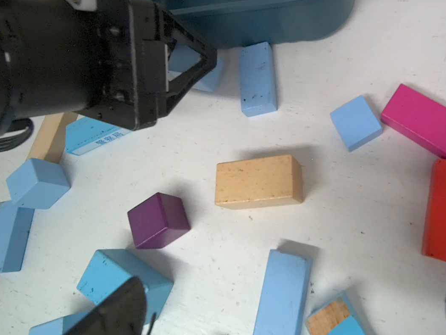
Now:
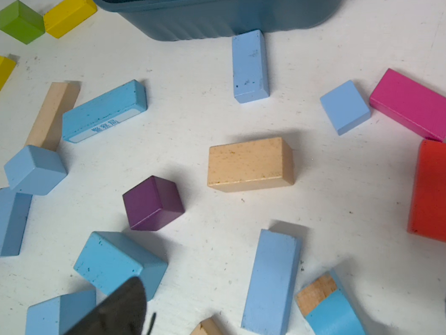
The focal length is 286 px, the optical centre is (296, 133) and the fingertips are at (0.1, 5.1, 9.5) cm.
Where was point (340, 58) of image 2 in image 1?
[350, 72]
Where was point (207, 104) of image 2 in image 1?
[213, 118]
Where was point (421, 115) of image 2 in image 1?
[434, 133]
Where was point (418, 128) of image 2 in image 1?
[432, 146]
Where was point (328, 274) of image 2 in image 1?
[341, 299]
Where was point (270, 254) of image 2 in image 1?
[279, 275]
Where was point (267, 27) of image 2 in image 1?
[275, 39]
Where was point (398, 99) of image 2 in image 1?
[410, 115]
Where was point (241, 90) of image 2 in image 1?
[249, 104]
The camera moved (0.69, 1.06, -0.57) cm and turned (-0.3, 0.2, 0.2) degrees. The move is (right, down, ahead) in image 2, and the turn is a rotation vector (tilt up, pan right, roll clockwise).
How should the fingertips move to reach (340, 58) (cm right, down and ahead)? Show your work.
Match in image 1: (350, 72)
Lens distortion: small, but non-square pixels can throw off triangulation
Depth ≈ 25.5 cm
Right of the camera ≈ 3.9 cm
Down from the camera ≈ -6.2 cm
From the fingertips = (right, down, depth) - fingertips = (3.9, -6.2, 25.5) - (0.1, 5.1, 9.5) = (3.8, -11.3, 16.0) cm
Between the fingers? no
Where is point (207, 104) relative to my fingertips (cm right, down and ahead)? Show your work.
Match in image 1: (213, 118)
Lens distortion: small, but non-square pixels can throw off triangulation
Depth ≈ 27.4 cm
Right of the camera ≈ -8.6 cm
Down from the camera ≈ -2.5 cm
From the fingertips = (right, down, depth) - fingertips = (-8.6, -2.5, 27.4) - (0.1, 5.1, 9.5) = (-8.7, -7.6, 17.9) cm
Between the fingers? no
